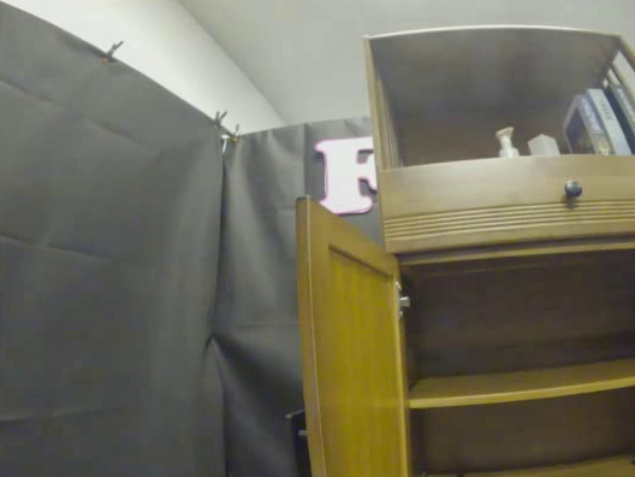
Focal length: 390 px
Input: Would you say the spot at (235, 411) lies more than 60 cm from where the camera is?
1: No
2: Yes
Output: 2: Yes
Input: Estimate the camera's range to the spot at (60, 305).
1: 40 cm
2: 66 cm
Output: 2: 66 cm
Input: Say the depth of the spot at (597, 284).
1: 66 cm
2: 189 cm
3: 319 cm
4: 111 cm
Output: 1: 66 cm
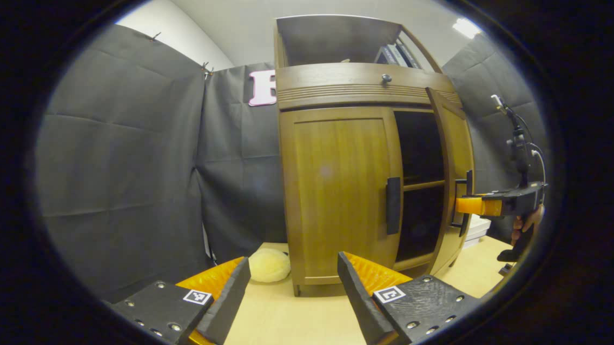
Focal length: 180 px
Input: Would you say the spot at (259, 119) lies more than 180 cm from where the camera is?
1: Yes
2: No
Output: 2: No
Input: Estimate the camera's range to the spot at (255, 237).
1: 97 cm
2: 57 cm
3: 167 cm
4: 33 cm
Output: 1: 97 cm
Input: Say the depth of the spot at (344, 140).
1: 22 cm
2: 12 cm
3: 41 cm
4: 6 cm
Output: 3: 41 cm
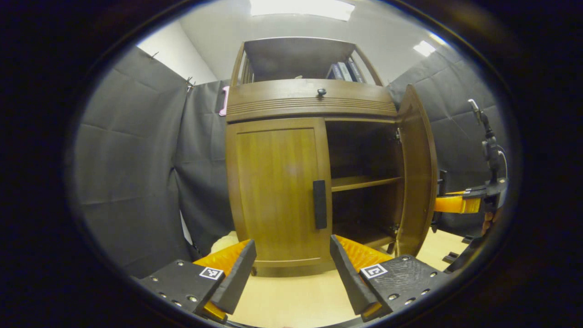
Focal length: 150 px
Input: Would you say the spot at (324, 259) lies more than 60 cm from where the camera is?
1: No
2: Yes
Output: 1: No
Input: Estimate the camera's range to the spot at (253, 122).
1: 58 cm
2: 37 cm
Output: 2: 37 cm
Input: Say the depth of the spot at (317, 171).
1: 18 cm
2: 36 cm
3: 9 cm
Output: 2: 36 cm
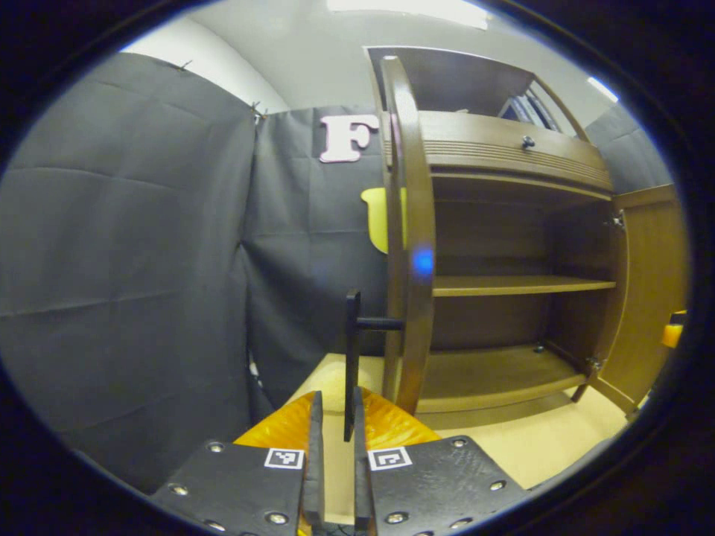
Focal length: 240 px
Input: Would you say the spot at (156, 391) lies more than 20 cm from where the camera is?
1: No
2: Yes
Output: 2: Yes
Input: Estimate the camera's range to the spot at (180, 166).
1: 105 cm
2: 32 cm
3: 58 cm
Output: 3: 58 cm
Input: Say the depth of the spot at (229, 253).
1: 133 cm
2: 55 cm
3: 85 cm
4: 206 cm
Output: 3: 85 cm
